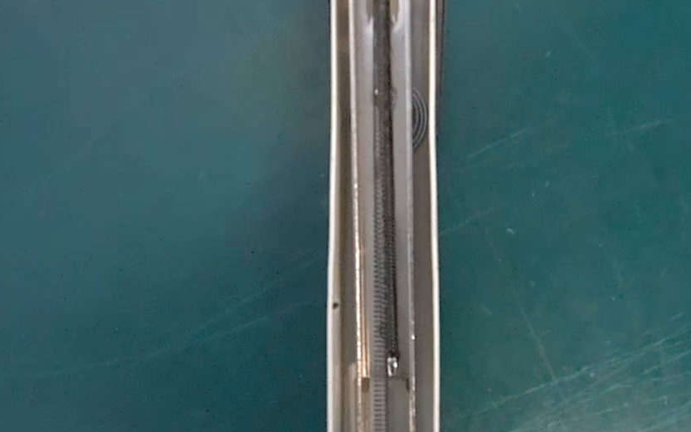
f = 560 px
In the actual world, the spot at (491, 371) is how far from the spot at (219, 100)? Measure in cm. I'd say 9.7 cm.
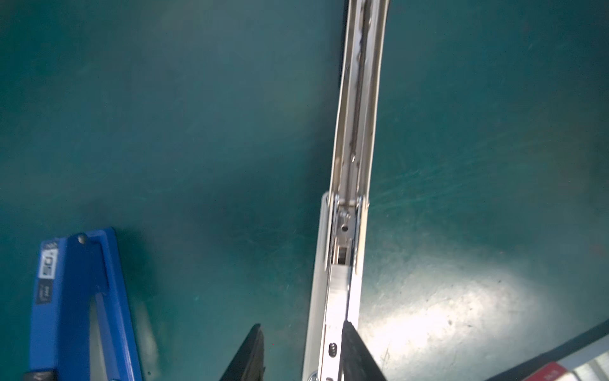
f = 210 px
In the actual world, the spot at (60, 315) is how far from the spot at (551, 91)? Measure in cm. I'd say 33.8 cm.
